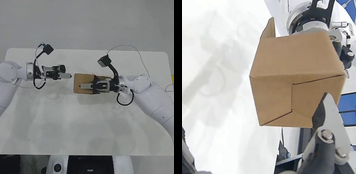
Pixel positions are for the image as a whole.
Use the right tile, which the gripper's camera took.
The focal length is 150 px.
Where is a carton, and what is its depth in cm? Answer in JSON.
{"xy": [297, 69], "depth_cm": 12.7}
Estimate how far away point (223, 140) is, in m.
0.301
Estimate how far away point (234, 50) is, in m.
0.387
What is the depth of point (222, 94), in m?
0.323
